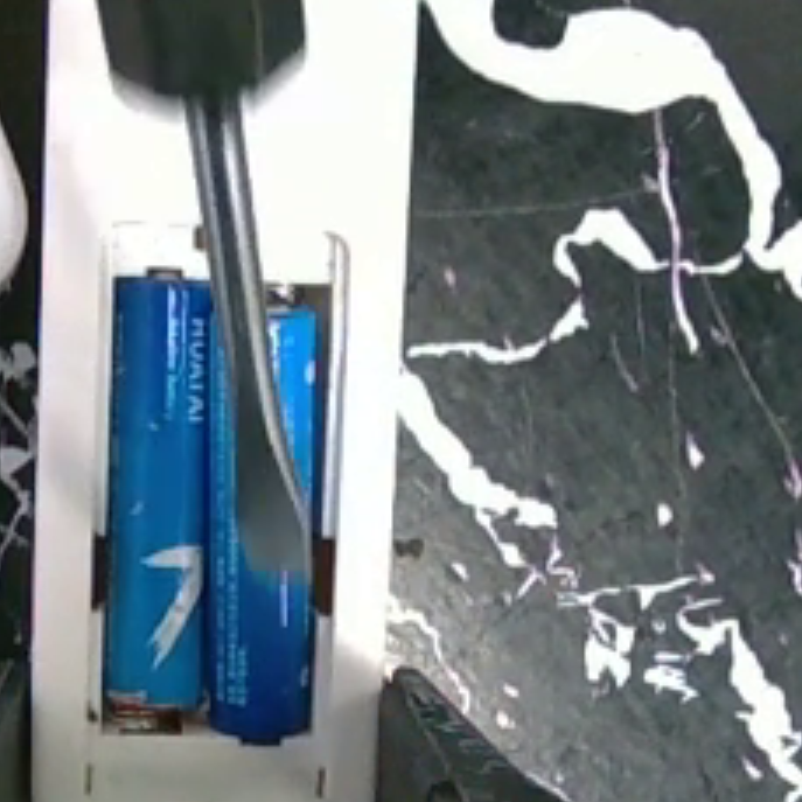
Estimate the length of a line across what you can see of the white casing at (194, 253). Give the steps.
True span ≈ 3.5 cm
Endpoints: (44, 247), (404, 262)
Span in pixels = √((404 − 44)² + (262 − 247)²) = 360 px
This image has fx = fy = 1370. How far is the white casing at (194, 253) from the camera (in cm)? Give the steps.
Distance = focal length × true span / span in pixels = 1370 × 3.5 / 360 = 13.3 cm
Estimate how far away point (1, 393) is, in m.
0.149
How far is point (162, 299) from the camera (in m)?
0.131
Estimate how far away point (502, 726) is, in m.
0.164
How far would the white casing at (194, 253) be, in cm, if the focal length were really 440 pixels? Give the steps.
Distance = focal length × true span / span in pixels = 440 × 3.5 / 360 = 4.3 cm
